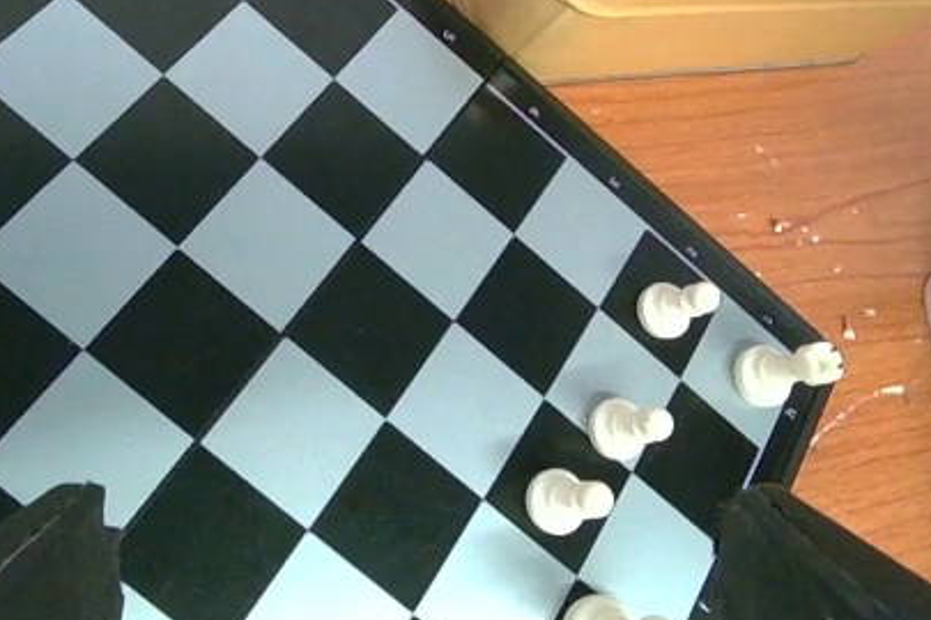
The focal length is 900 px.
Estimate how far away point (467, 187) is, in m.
0.246
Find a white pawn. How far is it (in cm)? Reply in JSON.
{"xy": [564, 501], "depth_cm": 21.6}
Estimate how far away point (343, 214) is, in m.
0.230
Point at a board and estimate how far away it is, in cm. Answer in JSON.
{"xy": [95, 168], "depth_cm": 21.1}
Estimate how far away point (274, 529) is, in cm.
20.1
